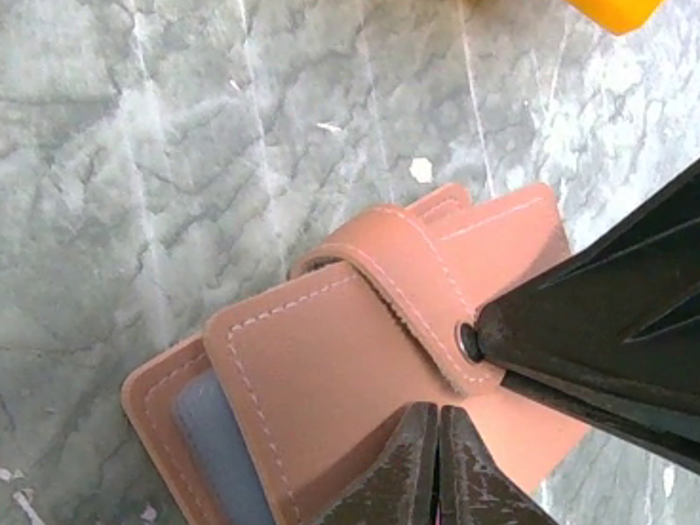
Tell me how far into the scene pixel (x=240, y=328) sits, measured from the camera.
Roughly 127mm
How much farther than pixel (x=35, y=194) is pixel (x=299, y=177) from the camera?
Roughly 37mm
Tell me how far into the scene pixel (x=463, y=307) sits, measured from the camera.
Roughly 156mm
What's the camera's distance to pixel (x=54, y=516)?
Roughly 123mm
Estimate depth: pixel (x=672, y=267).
Roughly 132mm
